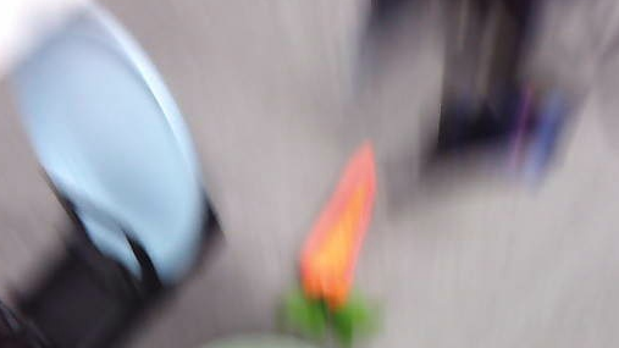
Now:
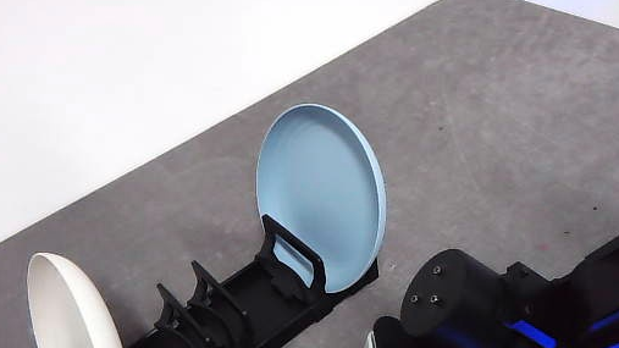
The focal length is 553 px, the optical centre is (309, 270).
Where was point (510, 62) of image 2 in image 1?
out of view
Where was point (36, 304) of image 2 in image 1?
out of view
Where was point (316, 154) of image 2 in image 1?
[95, 91]
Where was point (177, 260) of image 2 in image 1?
out of view
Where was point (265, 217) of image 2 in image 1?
[57, 188]
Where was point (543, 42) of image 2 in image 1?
out of view
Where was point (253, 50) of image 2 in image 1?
out of view
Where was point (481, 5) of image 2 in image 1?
out of view
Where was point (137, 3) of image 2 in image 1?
out of view
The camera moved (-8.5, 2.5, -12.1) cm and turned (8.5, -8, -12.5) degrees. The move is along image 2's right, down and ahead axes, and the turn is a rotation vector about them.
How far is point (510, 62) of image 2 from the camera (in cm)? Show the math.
Same point in image 1: out of view, so can't triangulate
Depth by eye ≈ 89.4 cm
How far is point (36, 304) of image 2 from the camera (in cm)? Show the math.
Same point in image 1: out of view, so can't triangulate
Depth by eye ≈ 54.6 cm
